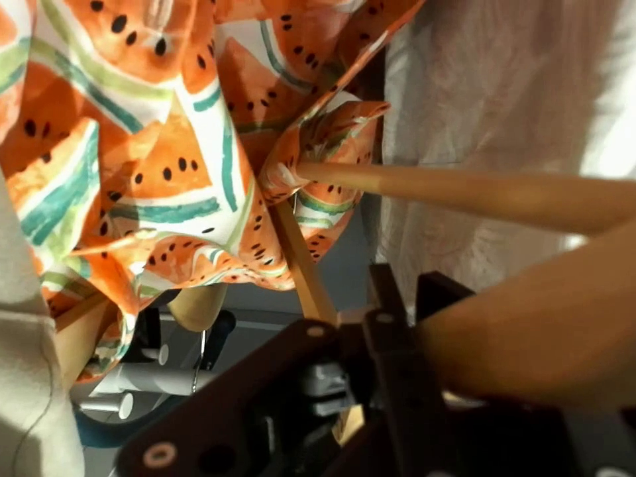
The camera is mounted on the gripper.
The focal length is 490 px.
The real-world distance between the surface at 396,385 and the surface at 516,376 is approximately 23 mm.
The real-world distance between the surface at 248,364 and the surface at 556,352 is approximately 62 mm.
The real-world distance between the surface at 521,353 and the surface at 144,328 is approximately 379 mm.
